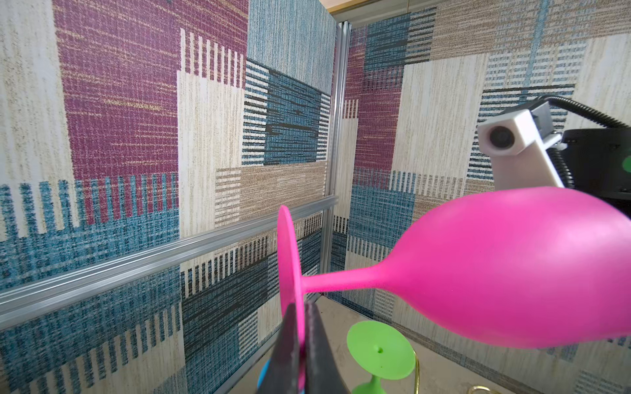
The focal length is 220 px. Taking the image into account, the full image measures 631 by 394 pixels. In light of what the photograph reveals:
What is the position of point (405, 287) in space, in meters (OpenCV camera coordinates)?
(0.054, 0.048, 0.117)

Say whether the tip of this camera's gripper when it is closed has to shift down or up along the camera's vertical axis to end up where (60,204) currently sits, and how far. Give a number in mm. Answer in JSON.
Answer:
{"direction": "up", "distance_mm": 33}

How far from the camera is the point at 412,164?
27.31 inches

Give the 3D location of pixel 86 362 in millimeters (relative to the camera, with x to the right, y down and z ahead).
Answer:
(-333, 249, 340)

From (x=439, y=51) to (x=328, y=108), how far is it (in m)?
0.349

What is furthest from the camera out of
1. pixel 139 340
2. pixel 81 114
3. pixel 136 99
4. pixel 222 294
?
pixel 222 294

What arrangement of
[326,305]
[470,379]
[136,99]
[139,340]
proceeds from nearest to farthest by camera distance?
[136,99], [139,340], [470,379], [326,305]

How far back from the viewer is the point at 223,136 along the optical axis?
456mm

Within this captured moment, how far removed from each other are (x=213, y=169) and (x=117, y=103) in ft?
0.584

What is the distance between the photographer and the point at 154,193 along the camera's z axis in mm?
372

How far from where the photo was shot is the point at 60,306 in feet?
0.873

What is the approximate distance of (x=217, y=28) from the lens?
402 mm

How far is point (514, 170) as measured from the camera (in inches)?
8.32

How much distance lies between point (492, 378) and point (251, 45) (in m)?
1.055

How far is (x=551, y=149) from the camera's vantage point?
0.713ft

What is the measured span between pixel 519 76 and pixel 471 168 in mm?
223

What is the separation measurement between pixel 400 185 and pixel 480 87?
0.316 meters

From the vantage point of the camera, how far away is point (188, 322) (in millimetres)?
473

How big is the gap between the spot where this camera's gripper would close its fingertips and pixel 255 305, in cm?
62.1

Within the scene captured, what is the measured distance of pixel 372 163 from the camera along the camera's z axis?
77.0cm

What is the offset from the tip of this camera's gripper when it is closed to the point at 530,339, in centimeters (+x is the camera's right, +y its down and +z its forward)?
(10.5, 1.3, 0.7)

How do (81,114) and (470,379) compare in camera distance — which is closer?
(81,114)

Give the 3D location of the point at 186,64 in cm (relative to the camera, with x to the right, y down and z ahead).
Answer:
(-19.5, -19.9, 37.1)

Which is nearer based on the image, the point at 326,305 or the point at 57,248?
the point at 57,248

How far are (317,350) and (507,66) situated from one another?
2.494ft

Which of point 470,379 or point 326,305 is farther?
point 326,305

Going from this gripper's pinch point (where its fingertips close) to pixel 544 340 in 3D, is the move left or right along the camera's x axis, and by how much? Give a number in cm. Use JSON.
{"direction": "right", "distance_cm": 11.1}
